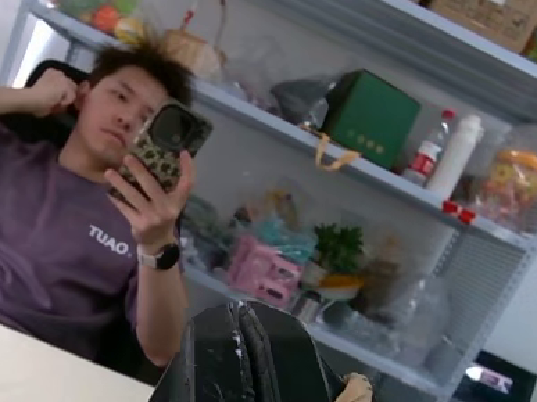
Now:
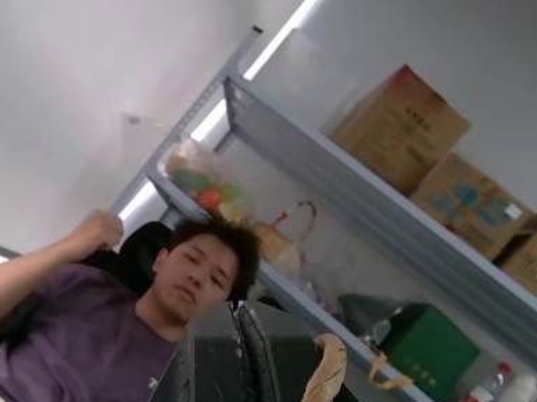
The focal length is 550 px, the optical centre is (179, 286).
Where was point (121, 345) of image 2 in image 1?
[49, 203]
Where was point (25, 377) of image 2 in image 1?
out of view
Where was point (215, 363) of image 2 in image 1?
on the gripper
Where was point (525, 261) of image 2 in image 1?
out of view
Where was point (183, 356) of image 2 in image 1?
on the gripper
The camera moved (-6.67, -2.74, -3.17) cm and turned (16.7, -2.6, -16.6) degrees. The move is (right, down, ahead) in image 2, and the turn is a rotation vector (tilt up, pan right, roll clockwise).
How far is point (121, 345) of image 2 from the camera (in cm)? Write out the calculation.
Same point in image 1: (49, 203)
Lens distortion: small
Corrected for the turn = (49, 203) rotated by (-16.7, 2.6, 16.6) degrees = (82, 333)
Parallax in x = 82 - 121 = -39 px
Pixels from centre = 82 - 179 = -97 px
Depth = (focal length * move right - pixels from centre * move ahead) / parallax = (550 * (-6.67) - (-97) * (-3.17)) / (-39) = (-3668.5 - 307.49) / (-39) = -3975.99 / (-39) = 101.9 cm
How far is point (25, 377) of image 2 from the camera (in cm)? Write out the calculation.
Same point in image 1: out of view, so can't triangulate
Depth by eye ~ 91.6 cm
